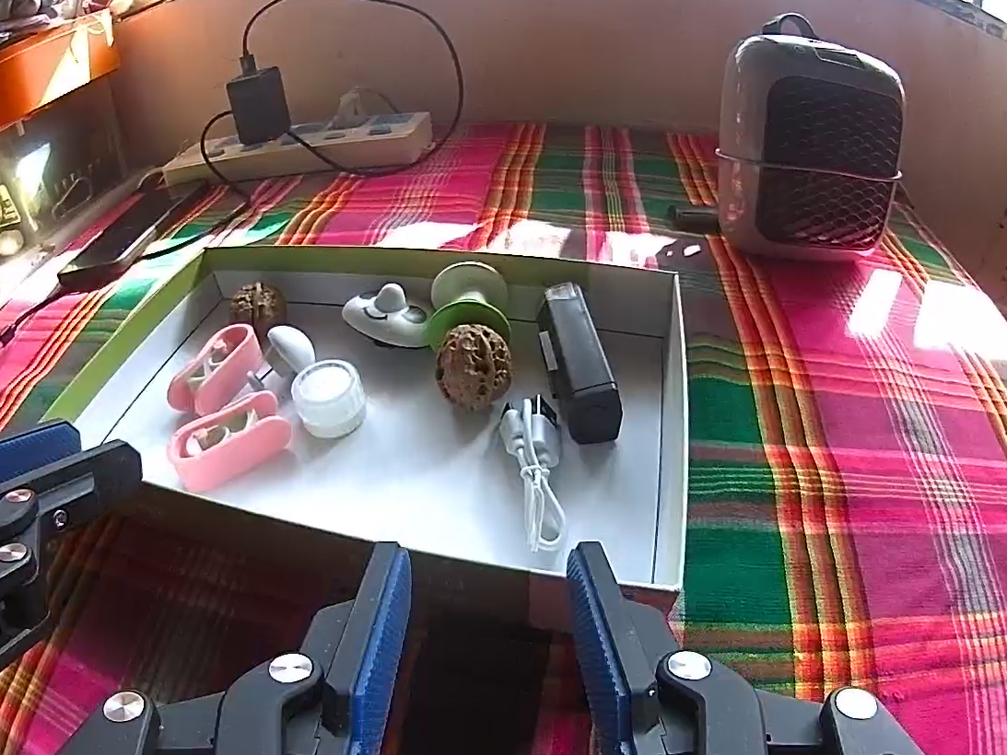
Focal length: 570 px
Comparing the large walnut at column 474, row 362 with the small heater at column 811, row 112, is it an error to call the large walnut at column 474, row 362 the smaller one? No
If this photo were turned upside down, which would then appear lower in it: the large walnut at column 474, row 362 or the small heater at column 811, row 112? The small heater
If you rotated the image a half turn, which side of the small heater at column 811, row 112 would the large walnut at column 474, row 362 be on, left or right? Right
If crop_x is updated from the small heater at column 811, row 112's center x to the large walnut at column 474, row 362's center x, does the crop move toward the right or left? Left
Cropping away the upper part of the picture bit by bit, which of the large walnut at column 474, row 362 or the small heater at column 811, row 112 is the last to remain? The large walnut
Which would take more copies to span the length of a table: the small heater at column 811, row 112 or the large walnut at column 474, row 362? The large walnut
